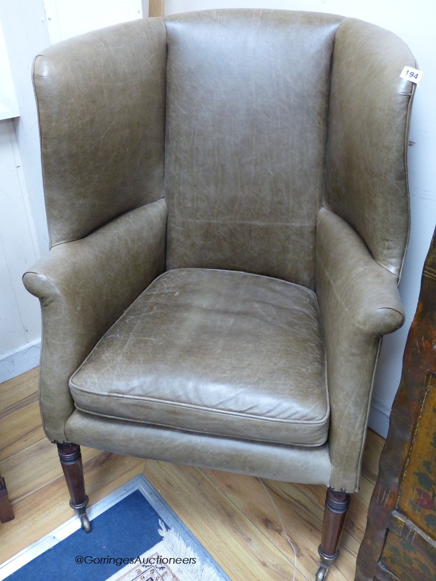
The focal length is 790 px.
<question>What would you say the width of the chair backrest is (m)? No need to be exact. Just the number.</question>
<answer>0.4</answer>
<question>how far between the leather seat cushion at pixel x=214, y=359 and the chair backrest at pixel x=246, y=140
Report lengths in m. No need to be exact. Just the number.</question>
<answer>0.6</answer>
